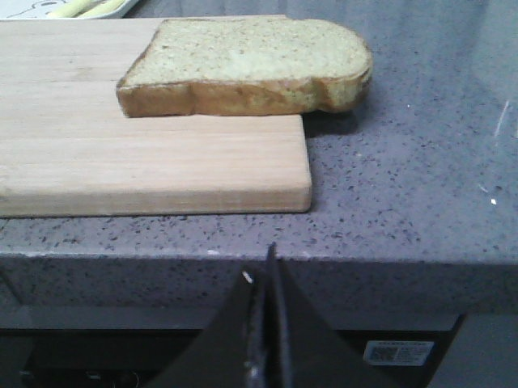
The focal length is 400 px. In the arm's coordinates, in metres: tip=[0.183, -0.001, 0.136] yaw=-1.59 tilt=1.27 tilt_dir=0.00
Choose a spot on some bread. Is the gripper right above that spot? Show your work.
Bread: pixel (257, 66)
Going straight down, the gripper lands at: (271, 349)
Gap right in the image ≈ -0.002 m
Gap up in the image ≈ 0.150 m
Image right, in the arm's axes = (cos(yaw), sin(yaw)) = (cos(-1.59), sin(-1.59)) = (-0.019, -1.000)
Image up, in the arm's axes = (-sin(yaw), cos(yaw)) = (1.000, -0.019)
Move = gap right × image right + gap up × image up = -0.002 × (-0.019, -1.000) + 0.150 × (1.000, -0.019) = (0.150, -0.001) m
Goal = tip + move = (0.183, -0.001) + (0.150, -0.001) = (0.333, -0.002) m
Length of the move = √(0.150² + (-0.001)²) = 0.150 m
Lined up (within 0.02 m)? 0.150 ≥ 0.02, so no
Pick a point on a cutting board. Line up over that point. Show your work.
Cutting board: pixel (76, 158)
Going straight down, the gripper lands at: (271, 349)
Gap right in the image ≈ -0.092 m
Gap up in the image ≈ 0.090 m
Image right, in the arm's axes = (cos(yaw), sin(yaw)) = (cos(-1.59), sin(-1.59)) = (-0.019, -1.000)
Image up, in the arm's axes = (-sin(yaw), cos(yaw)) = (1.000, -0.019)
Move = gap right × image right + gap up × image up = -0.092 × (-0.019, -1.000) + 0.090 × (1.000, -0.019) = (0.092, 0.090) m
Goal = tip + move = (0.183, -0.001) + (0.092, 0.090) = (0.275, 0.089) m
Length of the move = √(0.092² + 0.090²) = 0.129 m
Lined up already (within 0.02 m)? 0.129 ≥ 0.02, so no
